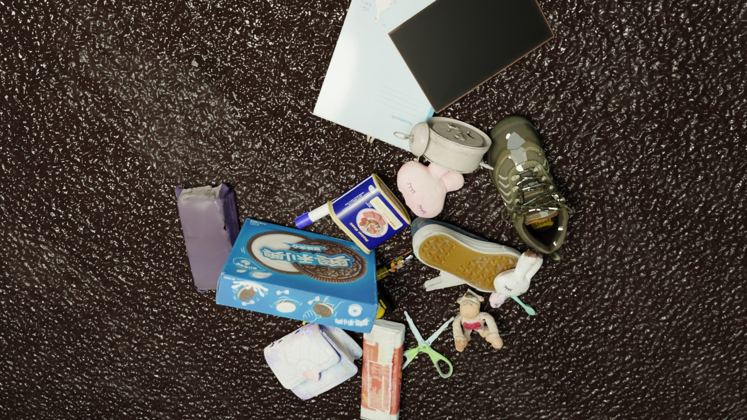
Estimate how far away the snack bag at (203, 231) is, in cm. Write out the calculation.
Opposite edges: (199, 187), (214, 290)
Real size ≈ 18.3 cm
Size in the image = sqrt((214 - 199)^2 + (290 - 187)^2) = 104 px
Focal length ≈ 540 px
Depth = focal length * real size / size in the image = 540 * 18.3 / 104 = 95.0 cm
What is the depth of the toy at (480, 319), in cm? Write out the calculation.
Opposite edges: (463, 295), (463, 350)
Real size ≈ 10.0 cm
Size in the image = 350 - 295 = 55 px
Depth = focal length * real size / size in the image = 540 * 10.0 / 55 = 98.2 cm
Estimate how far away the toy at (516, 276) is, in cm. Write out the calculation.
Opposite edges: (490, 302), (542, 256)
Real size ≈ 11.7 cm
Size in the image = sqrt((542 - 490)^2 + (302 - 256)^2) = 69 px
Depth = focal length * real size / size in the image = 540 * 11.7 / 69 = 91.6 cm
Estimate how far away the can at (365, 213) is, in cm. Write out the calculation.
Opposite edges: (343, 231), (395, 195)
Real size ≈ 10.5 cm
Size in the image = sqrt((395 - 343)^2 + (231 - 195)^2) = 63 px
Depth = focal length * real size / size in the image = 540 * 10.5 / 63 = 90.0 cm
